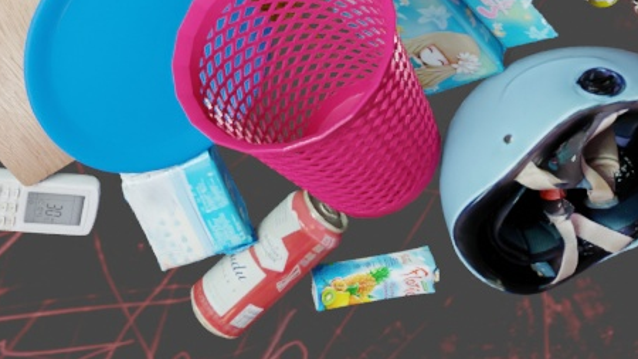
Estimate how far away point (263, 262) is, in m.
1.224
